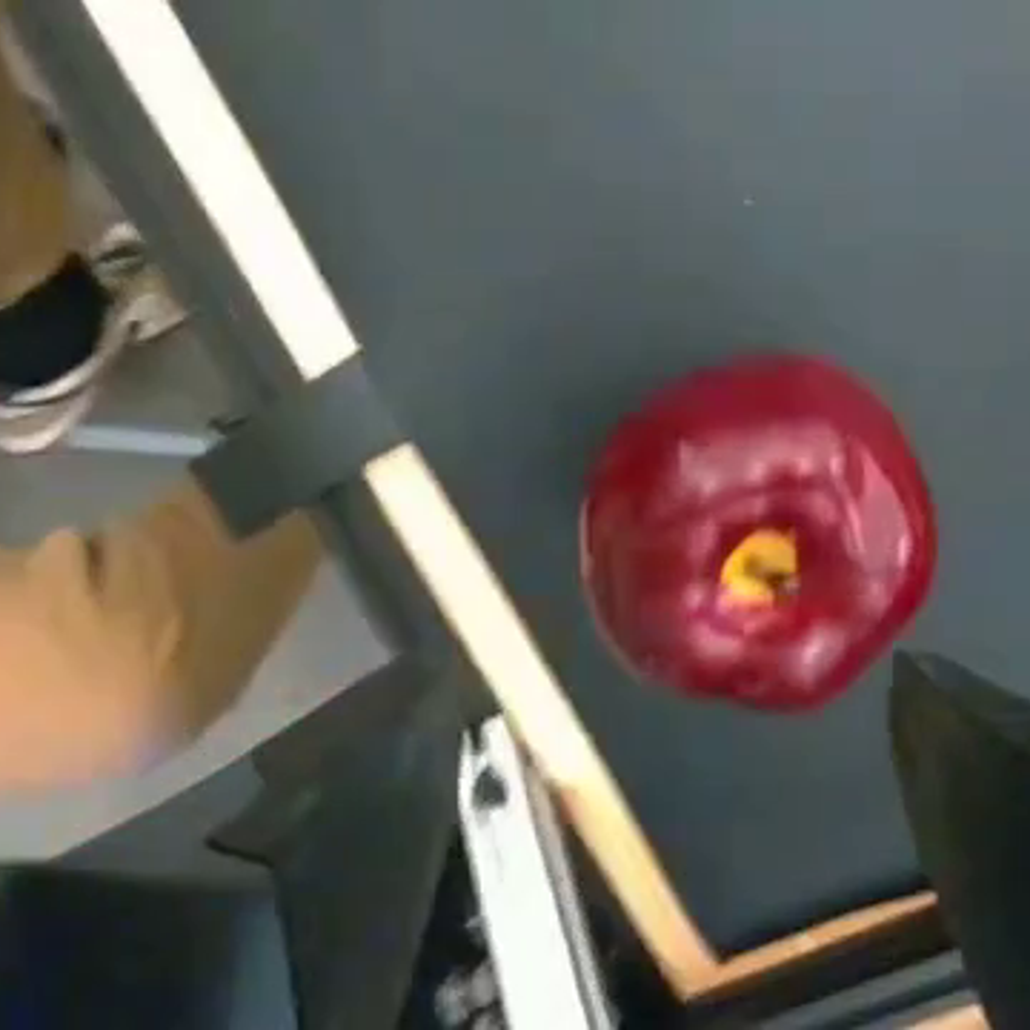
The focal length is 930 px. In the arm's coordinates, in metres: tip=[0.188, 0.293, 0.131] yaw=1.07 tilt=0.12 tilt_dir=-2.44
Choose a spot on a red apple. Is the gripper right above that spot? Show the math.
Red apple: pixel (756, 504)
Going straight down, the gripper lands at: (700, 535)
Error right in the picture: about 0.009 m
Error up in the picture: about 0.005 m
Picture right, in the arm's axes = (cos(yaw), sin(yaw)) = (cos(1.07), sin(1.07)) = (0.480, 0.877)
Picture up, in the arm's axes = (-sin(yaw), cos(yaw)) = (-0.877, 0.480)
Move = error right * picture right + error up * picture up = 0.009 * (0.480, 0.877) + 0.005 * (-0.877, 0.480) = (0.000, 0.010) m
Target = tip + move = (0.188, 0.293) + (0.000, 0.010) = (0.188, 0.303) m
Distance to move = sqrt(0.000^2 + 0.010^2) = 0.010 m
Lined up (within 0.02 m)? 0.010 < 0.02, so yes
